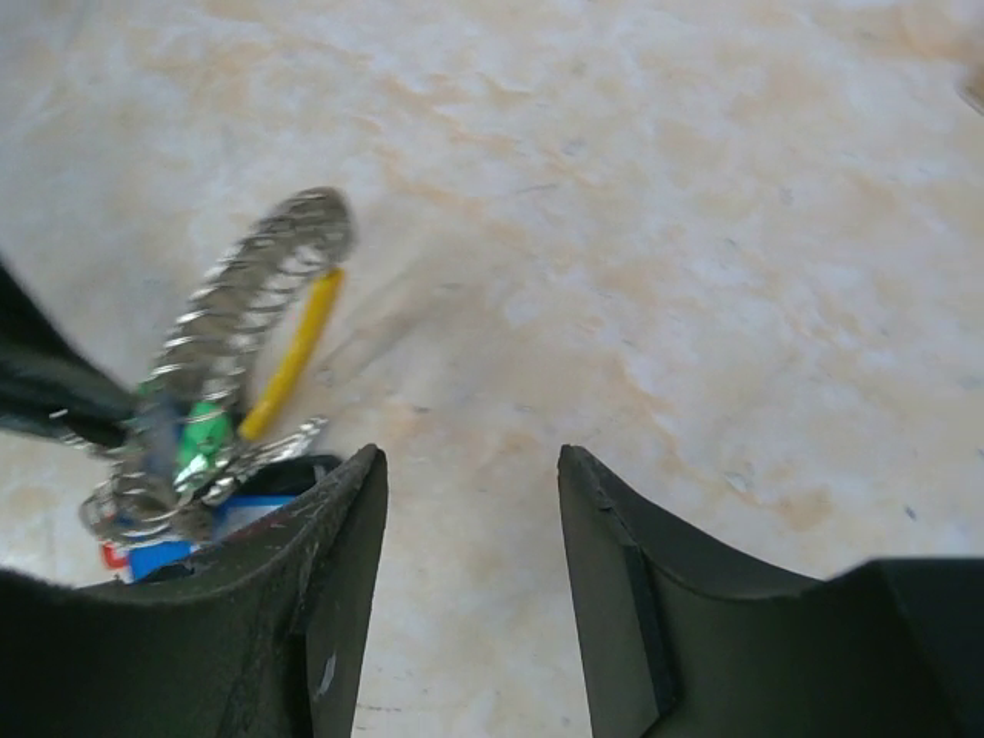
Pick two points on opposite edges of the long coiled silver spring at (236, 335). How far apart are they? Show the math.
True span ≈ 12.2 cm
Edges: (130, 545), (312, 189)
Span in the image = √((312 - 130)² + (545 - 189)²) = 400 px
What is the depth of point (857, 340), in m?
0.235
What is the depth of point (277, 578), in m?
0.070
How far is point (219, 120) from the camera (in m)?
0.282
